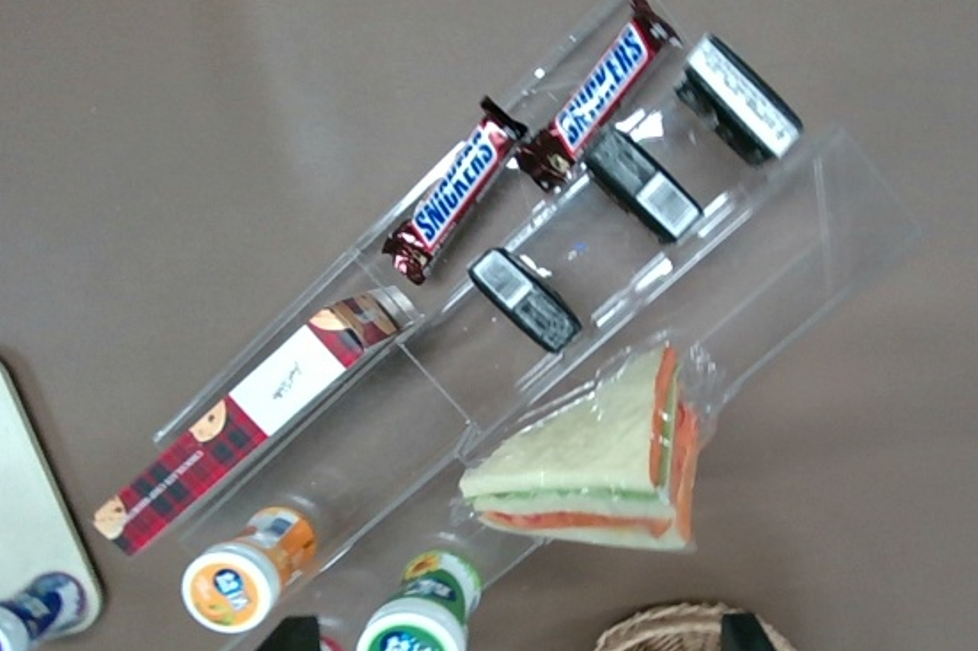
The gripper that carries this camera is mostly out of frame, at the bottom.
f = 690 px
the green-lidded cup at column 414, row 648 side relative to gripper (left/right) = left
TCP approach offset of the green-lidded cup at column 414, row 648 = 187 mm
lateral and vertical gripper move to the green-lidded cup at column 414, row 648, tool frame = 72 mm to the left, 108 mm down
